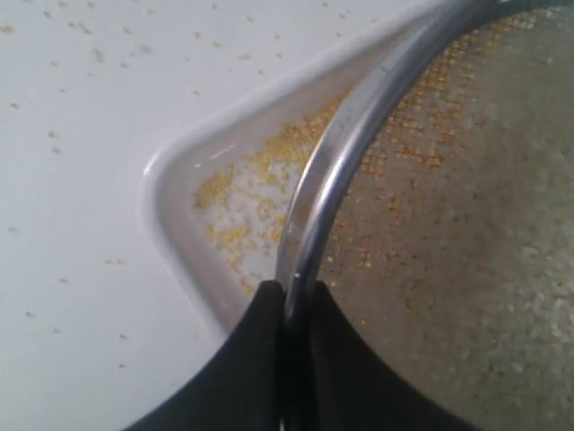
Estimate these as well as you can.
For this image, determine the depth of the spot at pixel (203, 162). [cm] 16.8 centimeters.
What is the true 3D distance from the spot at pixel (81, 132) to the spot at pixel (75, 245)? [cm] 4.2 centimeters.
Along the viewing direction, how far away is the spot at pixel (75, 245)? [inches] 6.5 inches.
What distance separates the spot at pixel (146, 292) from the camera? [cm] 17.3 centimeters.
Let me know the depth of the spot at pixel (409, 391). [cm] 6.9 centimeters.
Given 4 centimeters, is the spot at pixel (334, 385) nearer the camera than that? No.
